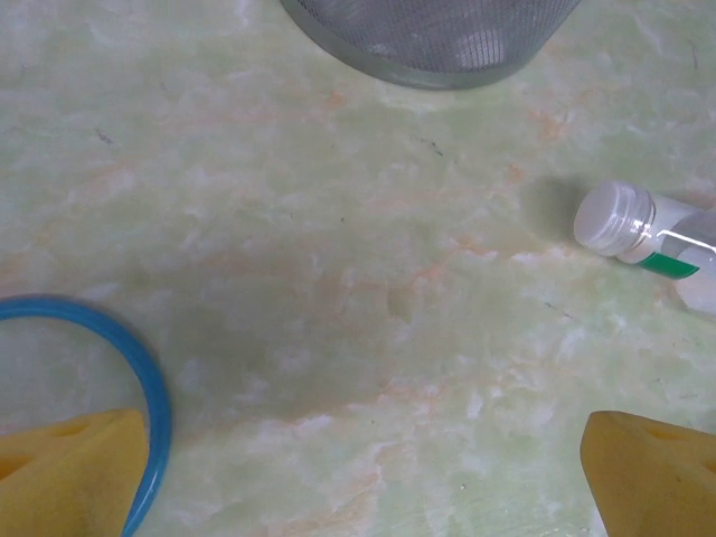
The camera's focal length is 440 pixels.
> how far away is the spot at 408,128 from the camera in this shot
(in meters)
0.274 m
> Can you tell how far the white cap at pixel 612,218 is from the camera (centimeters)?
23.1 cm
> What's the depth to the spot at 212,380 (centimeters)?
20.7 cm
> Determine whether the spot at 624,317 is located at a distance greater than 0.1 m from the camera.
yes
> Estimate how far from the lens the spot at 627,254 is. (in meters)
0.242 m
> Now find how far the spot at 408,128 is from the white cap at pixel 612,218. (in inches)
5.0 in
